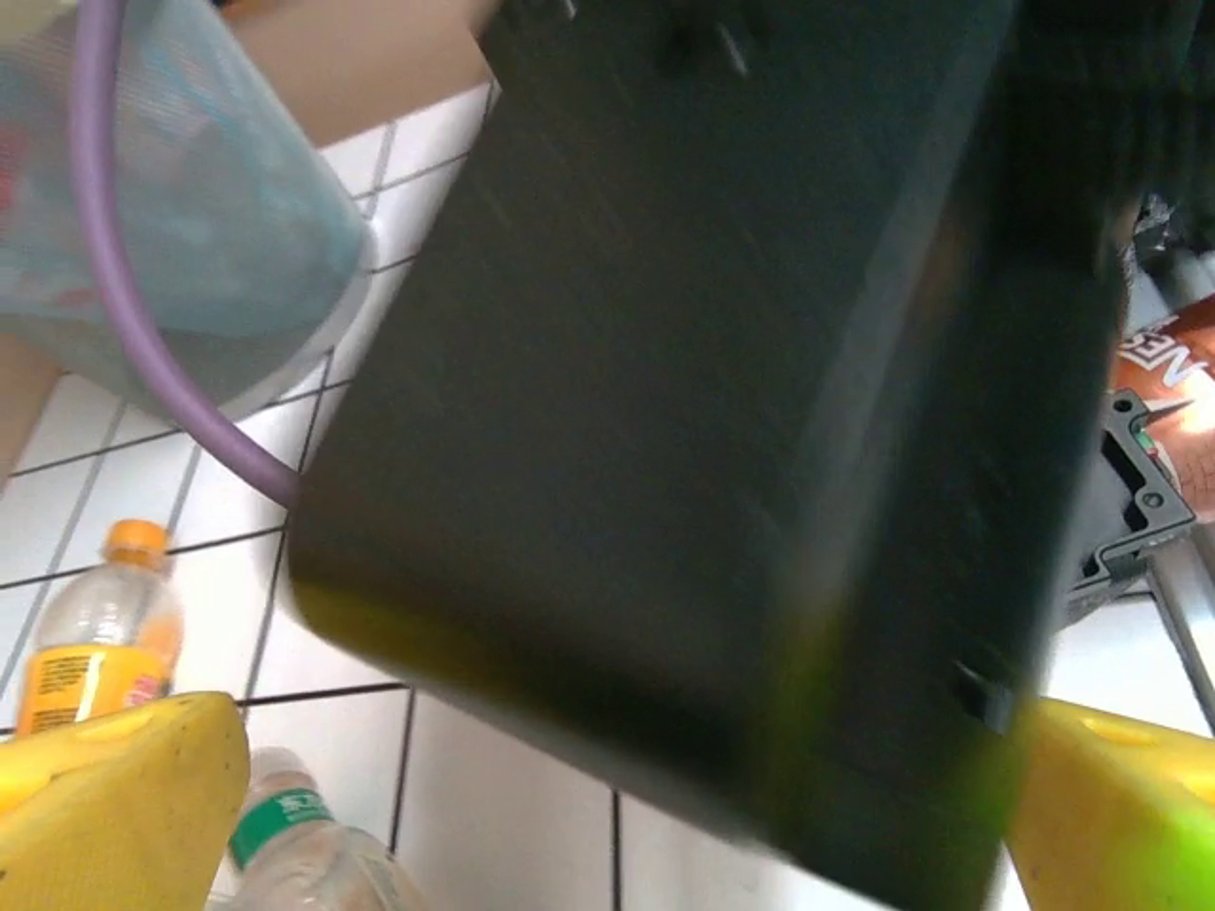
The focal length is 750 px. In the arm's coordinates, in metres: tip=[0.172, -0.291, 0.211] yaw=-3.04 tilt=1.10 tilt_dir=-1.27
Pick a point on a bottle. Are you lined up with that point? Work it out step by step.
Bottle: pixel (107, 640)
Where the gripper would land if it went straight down: (833, 880)
Offset right in the image ≈ -0.327 m
Offset up in the image ≈ 0.109 m
Image right, in the arm's axes = (cos(yaw), sin(yaw)) = (cos(-3.04), sin(-3.04)) = (-0.995, -0.101)
Image up, in the arm's axes = (-sin(yaw), cos(yaw)) = (0.101, -0.995)
Move = offset right × image right + offset up × image up = -0.327 × (-0.995, -0.101) + 0.109 × (0.101, -0.995) = (0.336, -0.075) m
Goal = tip + move = (0.172, -0.291) + (0.336, -0.075) = (0.508, -0.366) m
Distance to move = √(0.336² + (-0.075)²) = 0.344 m
Lined up (within 0.02 m)? 0.344 ≥ 0.02, so no
